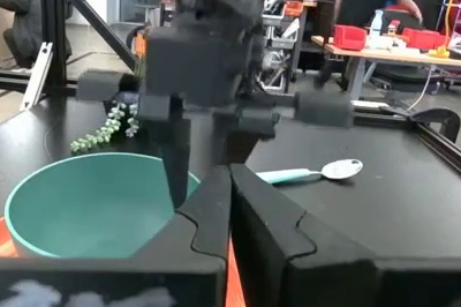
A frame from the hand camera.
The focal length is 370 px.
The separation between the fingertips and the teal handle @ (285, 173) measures 40.9 centimeters.
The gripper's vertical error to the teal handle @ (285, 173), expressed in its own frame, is 19.1 centimeters down.
